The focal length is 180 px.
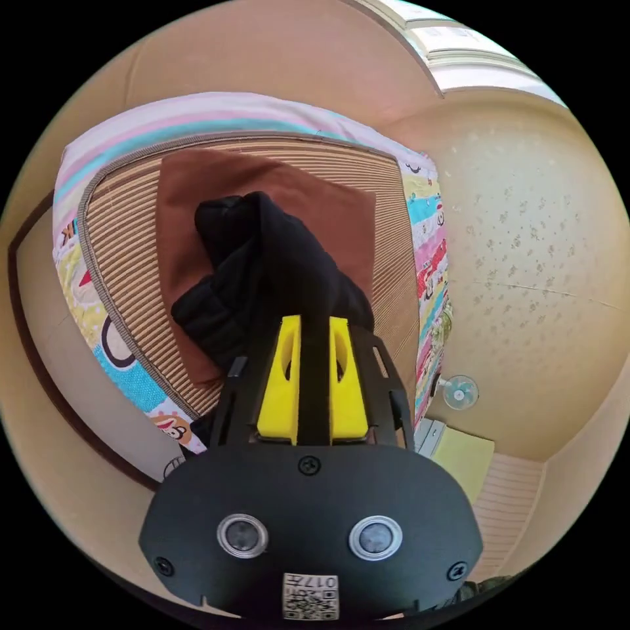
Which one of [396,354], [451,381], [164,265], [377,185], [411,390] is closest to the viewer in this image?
[164,265]

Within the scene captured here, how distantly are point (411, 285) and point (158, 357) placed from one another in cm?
70.4

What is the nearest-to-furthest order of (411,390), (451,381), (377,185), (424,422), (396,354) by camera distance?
(377,185) → (396,354) → (411,390) → (451,381) → (424,422)

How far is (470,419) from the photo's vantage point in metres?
1.508

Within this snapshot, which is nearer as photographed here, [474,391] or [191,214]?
[191,214]

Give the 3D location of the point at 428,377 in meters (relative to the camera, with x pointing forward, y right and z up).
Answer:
(1.182, 0.808, -0.411)

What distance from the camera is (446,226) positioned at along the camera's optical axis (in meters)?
0.916

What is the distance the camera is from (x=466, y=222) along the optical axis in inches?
32.06

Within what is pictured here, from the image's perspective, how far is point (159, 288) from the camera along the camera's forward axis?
0.138 metres

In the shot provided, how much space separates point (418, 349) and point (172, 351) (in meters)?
0.952

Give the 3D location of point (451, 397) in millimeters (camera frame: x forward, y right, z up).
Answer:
(1269, 1146, -651)

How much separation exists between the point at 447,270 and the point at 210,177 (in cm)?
139.9

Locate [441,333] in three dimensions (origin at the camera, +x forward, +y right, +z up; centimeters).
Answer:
(108.7, 83.9, -7.7)

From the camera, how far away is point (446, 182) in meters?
0.747

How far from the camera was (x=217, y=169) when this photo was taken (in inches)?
5.28

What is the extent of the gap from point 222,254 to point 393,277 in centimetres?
46.9

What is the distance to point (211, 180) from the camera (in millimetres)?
137

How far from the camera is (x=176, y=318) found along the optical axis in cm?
14.7

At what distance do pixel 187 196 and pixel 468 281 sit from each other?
57.86 inches

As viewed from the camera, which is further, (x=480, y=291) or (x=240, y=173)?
(x=480, y=291)

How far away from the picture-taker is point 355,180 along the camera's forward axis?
32.1cm

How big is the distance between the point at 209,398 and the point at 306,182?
1.021 feet

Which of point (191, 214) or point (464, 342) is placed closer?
point (191, 214)
